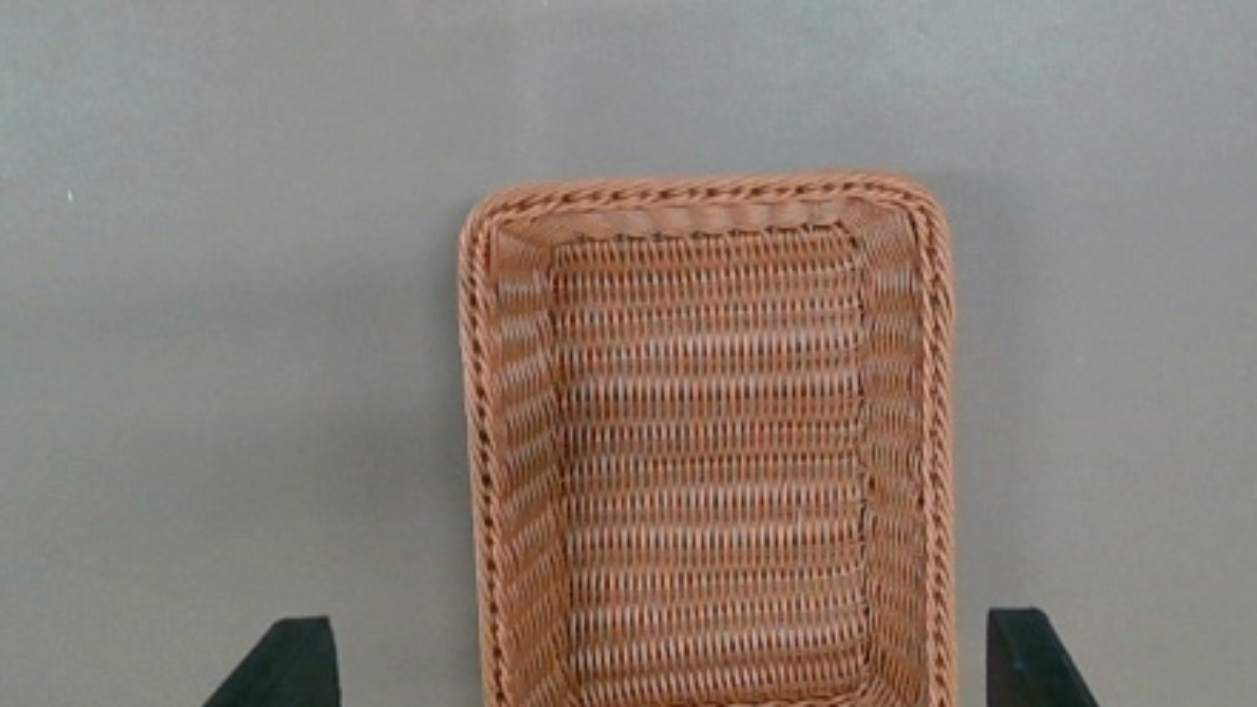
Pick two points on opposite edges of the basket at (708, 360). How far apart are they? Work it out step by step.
Actual size ≈ 24.0 cm
Edge pixels: (474, 507), (950, 493)
Size in pixels = √((950 − 474)² + (507 − 493)²) = 476 px
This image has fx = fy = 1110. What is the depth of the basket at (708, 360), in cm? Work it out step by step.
Distance from the camera = focal length × actual size ÷ size in pixels = 1110 × 24.0 ÷ 476 = 56.0 cm
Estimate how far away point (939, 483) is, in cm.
55.4
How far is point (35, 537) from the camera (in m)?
0.61
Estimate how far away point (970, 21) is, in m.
0.59
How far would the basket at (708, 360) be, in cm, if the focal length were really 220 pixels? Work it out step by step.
Distance from the camera = focal length × actual size ÷ size in pixels = 220 × 24.0 ÷ 476 = 11.1 cm
